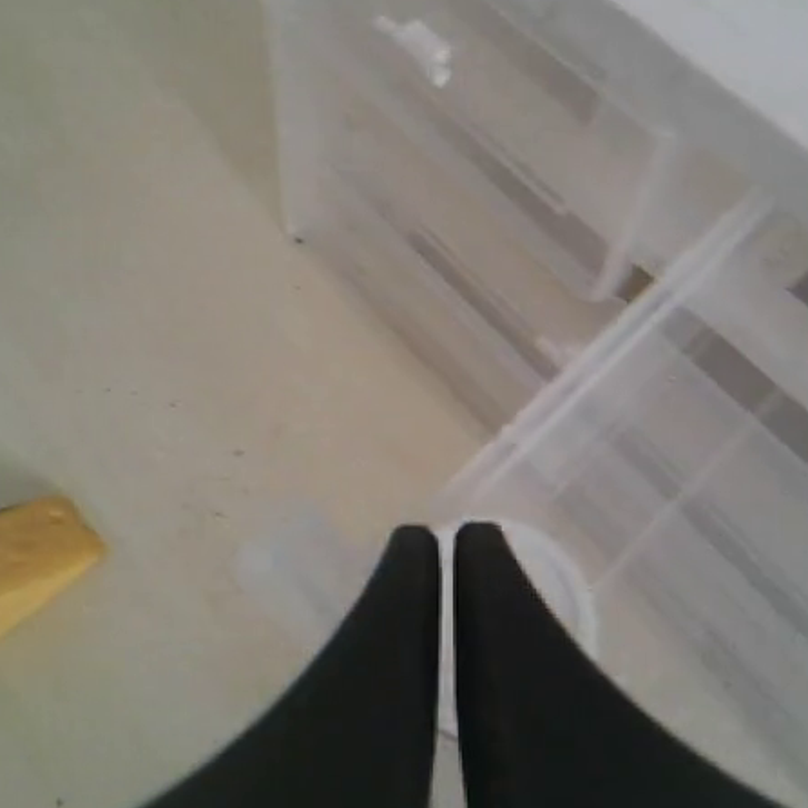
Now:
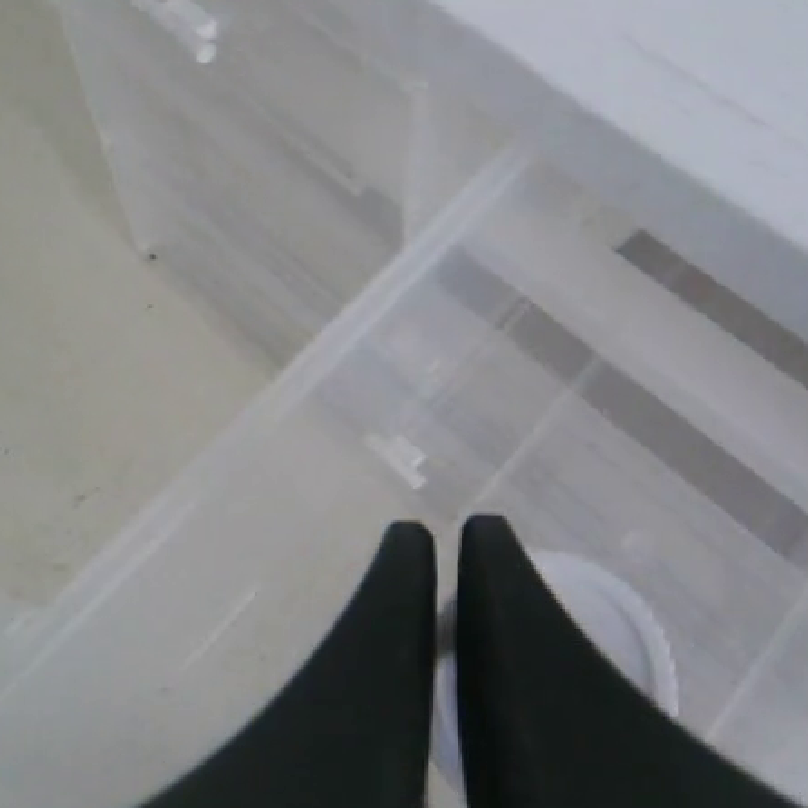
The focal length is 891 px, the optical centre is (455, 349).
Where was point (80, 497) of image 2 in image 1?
[231, 460]
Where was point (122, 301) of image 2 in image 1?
[271, 280]
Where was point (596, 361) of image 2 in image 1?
[778, 394]
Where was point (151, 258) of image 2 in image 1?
[297, 241]
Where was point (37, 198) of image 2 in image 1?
[194, 175]
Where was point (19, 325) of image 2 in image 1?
[177, 294]
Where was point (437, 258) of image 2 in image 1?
[682, 294]
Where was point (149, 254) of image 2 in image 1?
[296, 238]
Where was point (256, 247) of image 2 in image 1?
[424, 247]
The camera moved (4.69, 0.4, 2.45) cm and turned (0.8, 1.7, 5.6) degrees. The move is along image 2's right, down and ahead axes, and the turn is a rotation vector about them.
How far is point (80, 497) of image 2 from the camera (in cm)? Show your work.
Match in image 1: (231, 460)
Lens distortion: small
Without the rotation = (231, 460) rotated by (-0.8, -1.7, -5.6) degrees = (215, 496)
Disparity in x = 215 - 80 = 135 px
Pixels from centre = 215 - 455 = -240 px
Depth = (focal length × move right - pixels from centre × move ahead) / disparity = (891 × 4.69 - (-240) × 2.45) / 135 = (4178.79 - (-588)) / 135 = 4766.79 / 135 = 35.3 cm
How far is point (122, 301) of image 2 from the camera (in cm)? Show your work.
Match in image 1: (271, 280)
Lens distortion: small
Without the rotation = (271, 280) rotated by (-0.8, -1.7, -5.6) degrees = (238, 312)
Disparity in x = 238 - 122 = 116 px
Pixels from centre = 238 - 455 = -217 px
Depth = (focal length × move right - pixels from centre × move ahead) / disparity = (891 × 4.69 - (-217) × 2.45) / 116 = (4178.79 - (-531.65)) / 116 = 4710.44 / 116 = 40.6 cm
